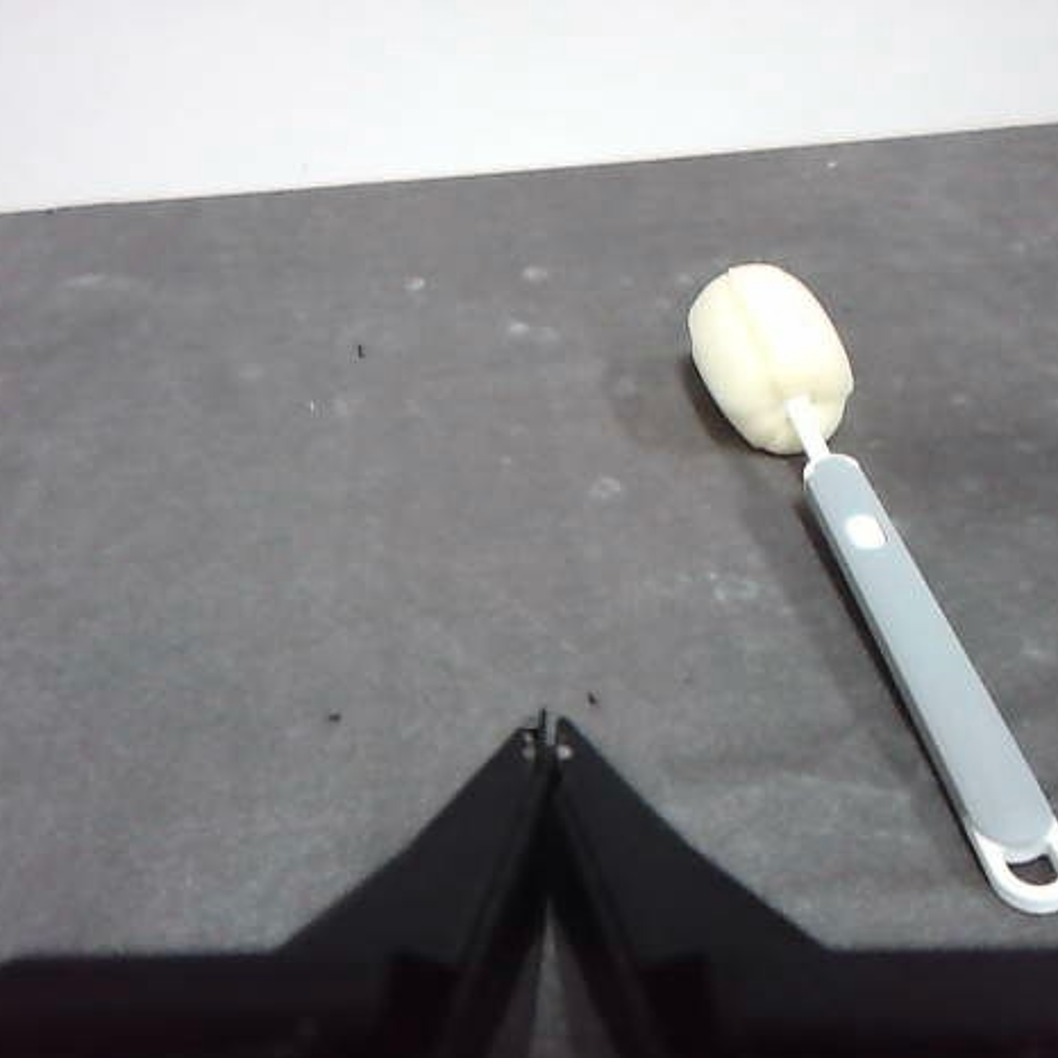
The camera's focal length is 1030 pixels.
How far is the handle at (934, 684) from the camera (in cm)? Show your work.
Real size ≈ 1.9 cm
Opposite edges: (906, 698), (973, 665)
Apparent size = sqrt((973 - 906)^2 + (698 - 665)^2) = 75 px
Distance from the camera = focal length * real size / apparent size = 1030 * 1.9 / 75 = 26.1 cm
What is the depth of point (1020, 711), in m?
0.282
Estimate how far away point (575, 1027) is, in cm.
10.7
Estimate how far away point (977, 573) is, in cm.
33.3
